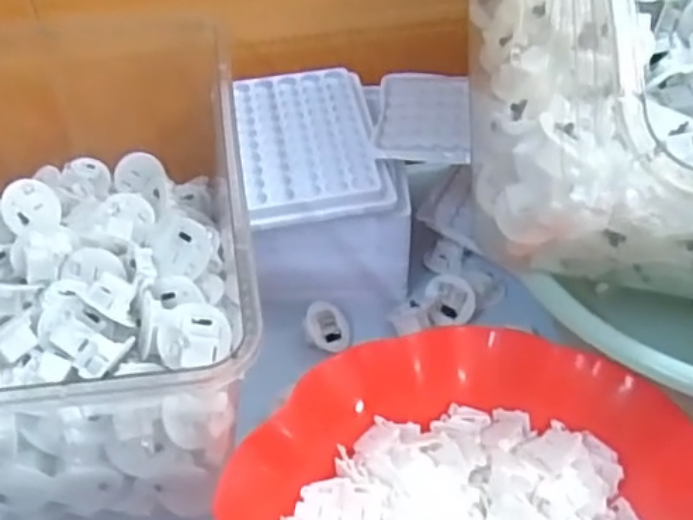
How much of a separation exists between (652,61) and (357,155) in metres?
0.170

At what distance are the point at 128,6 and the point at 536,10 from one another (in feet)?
0.893

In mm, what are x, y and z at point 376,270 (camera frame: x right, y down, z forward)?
(18, 7, 500)

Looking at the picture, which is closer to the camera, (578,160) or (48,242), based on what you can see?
(578,160)

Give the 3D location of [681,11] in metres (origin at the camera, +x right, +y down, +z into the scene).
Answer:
(0.175, -0.130, 0.423)

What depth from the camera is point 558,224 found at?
1.132ft

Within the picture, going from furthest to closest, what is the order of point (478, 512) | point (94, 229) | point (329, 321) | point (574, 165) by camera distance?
1. point (329, 321)
2. point (94, 229)
3. point (478, 512)
4. point (574, 165)

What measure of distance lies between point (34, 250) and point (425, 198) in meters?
0.251

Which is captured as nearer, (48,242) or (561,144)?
(561,144)

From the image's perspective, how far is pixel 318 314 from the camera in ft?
1.608

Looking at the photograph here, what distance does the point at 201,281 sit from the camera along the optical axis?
390mm

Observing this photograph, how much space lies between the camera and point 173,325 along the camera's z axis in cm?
36.1

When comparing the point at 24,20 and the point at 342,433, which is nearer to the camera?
the point at 342,433

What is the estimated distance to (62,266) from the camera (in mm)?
395

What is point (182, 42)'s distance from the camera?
53.4 cm

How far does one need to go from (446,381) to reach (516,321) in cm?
10.6

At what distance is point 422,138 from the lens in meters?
0.485

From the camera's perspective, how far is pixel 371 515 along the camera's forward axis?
36.9 cm

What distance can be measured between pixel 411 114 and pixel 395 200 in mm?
71

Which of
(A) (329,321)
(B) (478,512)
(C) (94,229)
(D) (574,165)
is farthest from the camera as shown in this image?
(A) (329,321)

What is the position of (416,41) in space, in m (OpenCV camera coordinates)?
(0.051, -0.159, 0.586)

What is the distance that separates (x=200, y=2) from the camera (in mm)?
518

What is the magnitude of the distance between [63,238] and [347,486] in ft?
0.611
